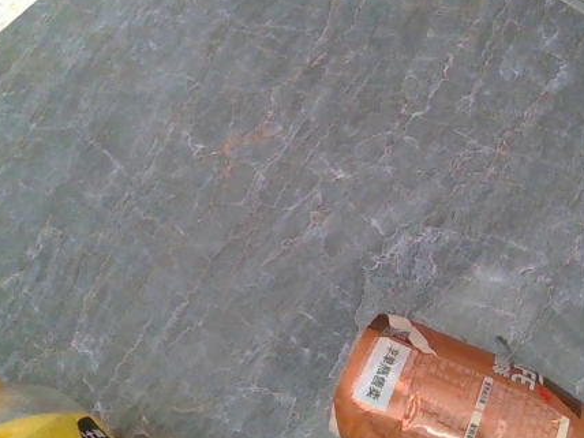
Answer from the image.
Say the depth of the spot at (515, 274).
Approximately 257 mm
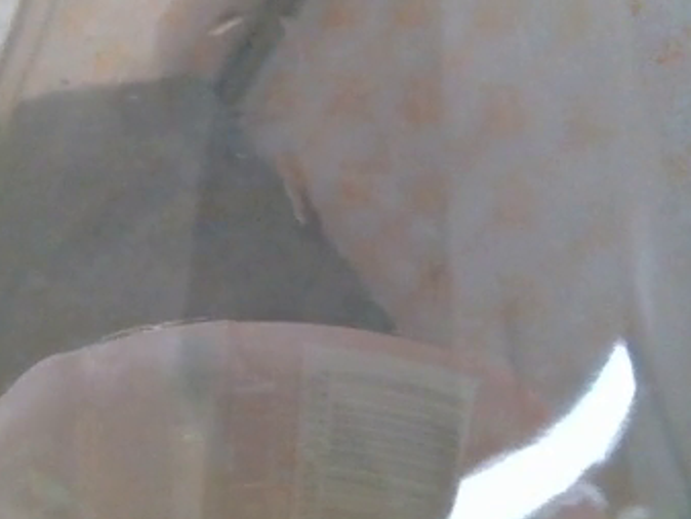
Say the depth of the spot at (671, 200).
Approximately 707 mm
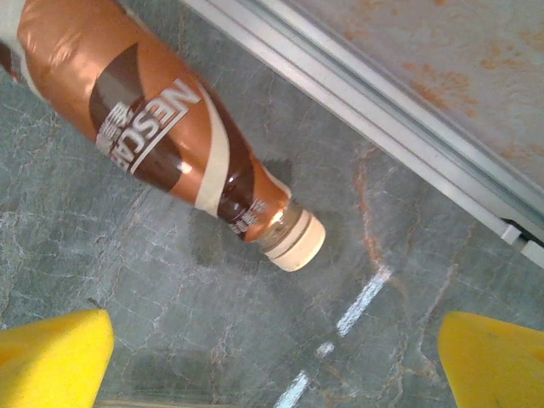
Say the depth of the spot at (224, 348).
Approximately 198 mm
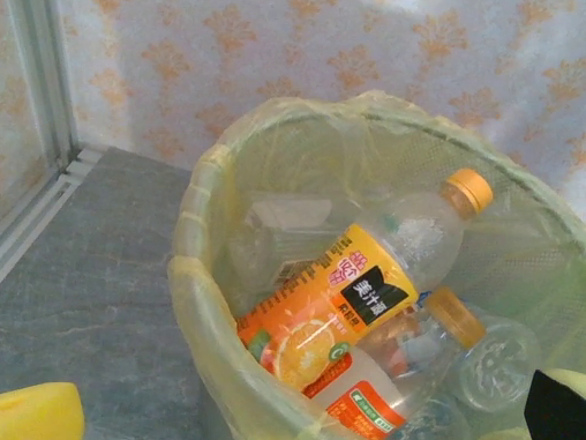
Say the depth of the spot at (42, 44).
Approximately 525 mm
